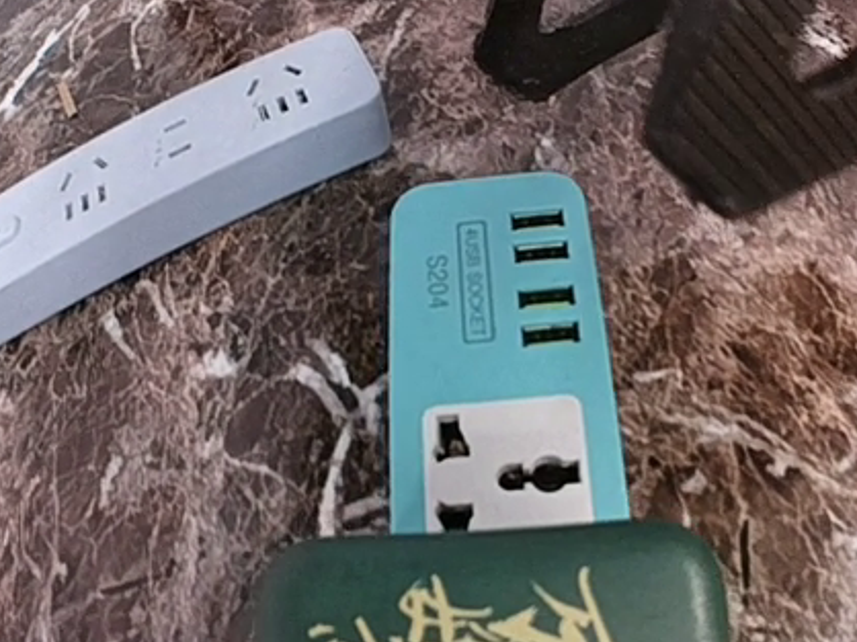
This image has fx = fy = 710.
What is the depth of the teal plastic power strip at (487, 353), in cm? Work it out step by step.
True size ≈ 4.8 cm
Endpoints: (390, 361), (607, 344)
Apparent size = √((607 − 390)² + (361 − 344)²) = 218 px
Depth = focal length × true size / apparent size = 710 × 4.8 / 218 = 15.6 cm
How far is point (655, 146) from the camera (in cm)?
6.3
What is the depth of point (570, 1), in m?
0.248
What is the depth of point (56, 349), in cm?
20.2
